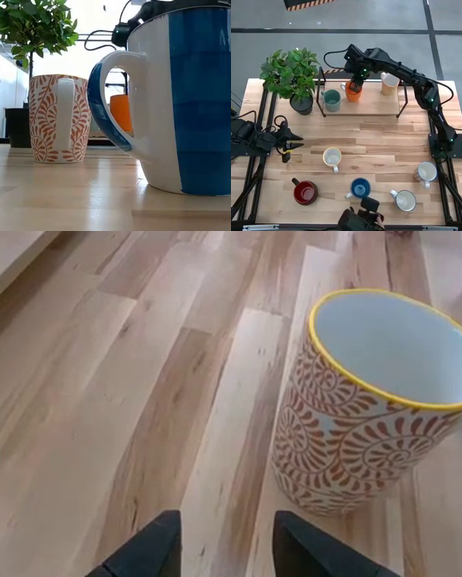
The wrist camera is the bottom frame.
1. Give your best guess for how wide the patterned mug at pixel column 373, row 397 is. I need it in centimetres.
8.4
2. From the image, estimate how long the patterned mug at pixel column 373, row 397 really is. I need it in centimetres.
11.9
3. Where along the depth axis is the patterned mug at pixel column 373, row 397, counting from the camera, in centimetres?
17.9
